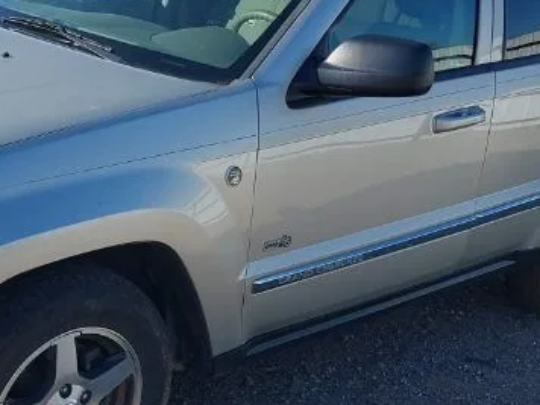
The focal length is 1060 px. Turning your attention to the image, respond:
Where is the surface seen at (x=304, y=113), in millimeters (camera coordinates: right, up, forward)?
(105, 283, 3404)

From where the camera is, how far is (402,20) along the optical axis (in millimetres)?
3908

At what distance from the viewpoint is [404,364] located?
4625mm

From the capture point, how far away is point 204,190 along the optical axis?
10.2 feet

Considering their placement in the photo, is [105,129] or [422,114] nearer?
[105,129]

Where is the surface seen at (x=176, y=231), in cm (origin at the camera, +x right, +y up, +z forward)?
(-27, -8, 304)

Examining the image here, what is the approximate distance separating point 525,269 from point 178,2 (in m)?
2.32

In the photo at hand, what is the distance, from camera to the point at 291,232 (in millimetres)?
3477

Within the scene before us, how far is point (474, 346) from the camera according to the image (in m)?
4.92

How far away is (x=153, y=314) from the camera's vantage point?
3.11 m

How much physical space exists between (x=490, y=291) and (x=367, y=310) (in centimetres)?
172

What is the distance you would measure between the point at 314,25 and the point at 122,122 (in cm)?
85

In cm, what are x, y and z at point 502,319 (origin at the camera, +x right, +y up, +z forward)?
(111, -56, 527)

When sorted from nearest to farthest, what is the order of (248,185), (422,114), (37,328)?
(37,328) → (248,185) → (422,114)

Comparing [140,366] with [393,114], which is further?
[393,114]

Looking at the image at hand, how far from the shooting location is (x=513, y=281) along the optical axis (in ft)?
17.2

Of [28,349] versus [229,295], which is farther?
[229,295]

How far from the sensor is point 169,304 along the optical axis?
331 centimetres

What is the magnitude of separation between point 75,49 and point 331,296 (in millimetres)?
1233

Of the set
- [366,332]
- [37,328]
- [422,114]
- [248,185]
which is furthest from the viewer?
[366,332]

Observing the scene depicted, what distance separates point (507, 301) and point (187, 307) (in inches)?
102

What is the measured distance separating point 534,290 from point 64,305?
2968 millimetres

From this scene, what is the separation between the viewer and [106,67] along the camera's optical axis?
331cm
